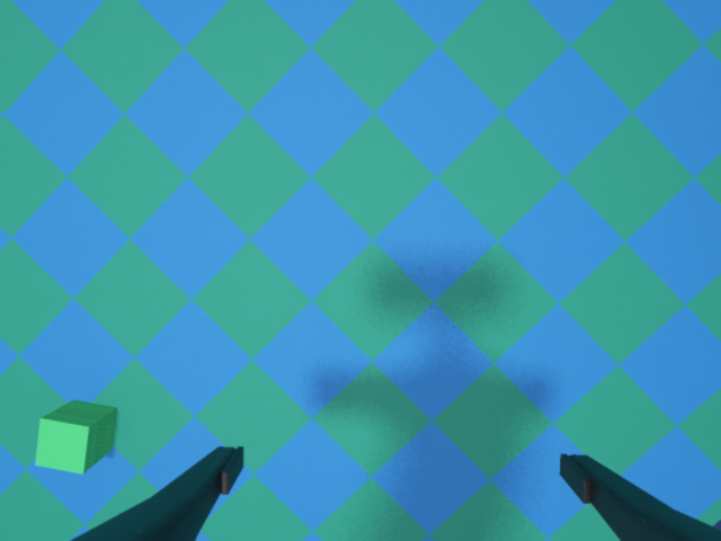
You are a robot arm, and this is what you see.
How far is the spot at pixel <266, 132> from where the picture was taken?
0.261 m
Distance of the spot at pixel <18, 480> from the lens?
0.285 m
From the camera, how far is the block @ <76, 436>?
0.252 m
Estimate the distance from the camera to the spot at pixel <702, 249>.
0.258 m
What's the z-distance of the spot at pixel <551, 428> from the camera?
0.270 m
